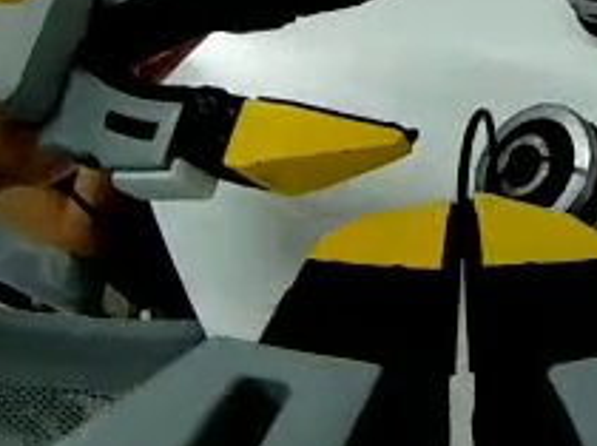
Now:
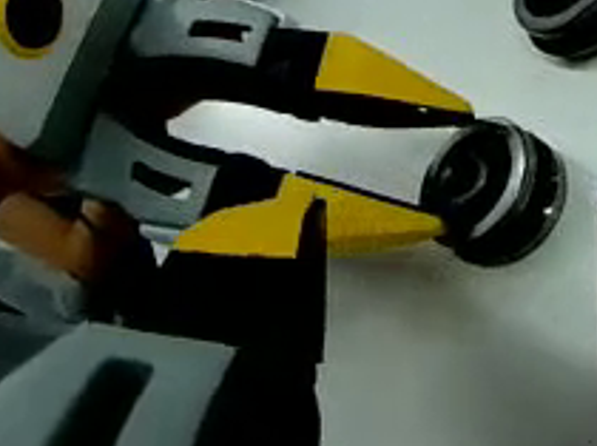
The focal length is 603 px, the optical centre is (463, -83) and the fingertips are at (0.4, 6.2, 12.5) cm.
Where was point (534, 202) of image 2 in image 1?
[596, 191]
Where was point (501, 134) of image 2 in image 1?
[563, 125]
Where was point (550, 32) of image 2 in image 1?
out of view
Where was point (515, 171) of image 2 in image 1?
[579, 162]
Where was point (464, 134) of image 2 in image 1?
[522, 122]
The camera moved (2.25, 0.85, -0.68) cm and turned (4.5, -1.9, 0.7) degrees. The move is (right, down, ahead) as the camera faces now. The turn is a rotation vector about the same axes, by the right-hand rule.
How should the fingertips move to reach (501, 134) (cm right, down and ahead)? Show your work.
In image 1: (563, 125)
Lens distortion: large, but it mostly cancels out here
Without the rotation = (563, 125) rotated by (-4.5, 1.9, -0.7) degrees = (590, 180)
Parallax in x = 590 - 501 = 89 px
Pixels from centre = 590 - 463 = 127 px
Depth = (focal length * move right - pixels from centre * move ahead) / parallax = (603 * 2.25 - 127 * (-0.68)) / 89 = (1356.75 - (-86.36)) / 89 = 1443.11 / 89 = 16.2 cm
Right of the camera: about 1.1 cm
Down from the camera: about 6.2 cm
Offset = (right, down, depth) - fingertips = (1.1, 6.2, 16.2) - (0.4, 6.2, 12.5) = (0.7, 0.0, 3.7) cm
Between the fingers? no
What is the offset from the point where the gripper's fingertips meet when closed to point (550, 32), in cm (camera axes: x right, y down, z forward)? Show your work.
In image 1: out of view, so can't triangulate
Estimated depth: about 17.8 cm
Right of the camera = (x - centre x) * depth / focal length = (550 - 463) * 17.8 / 603 = 2.6 cm
Down from the camera = (y - centre y) * depth / focal length = (32 - (-83)) * 17.8 / 603 = 3.4 cm
Offset = (right, down, depth) - fingertips = (2.6, 3.4, 17.8) - (0.4, 6.2, 12.5) = (2.2, -2.8, 5.3) cm
Between the fingers? no
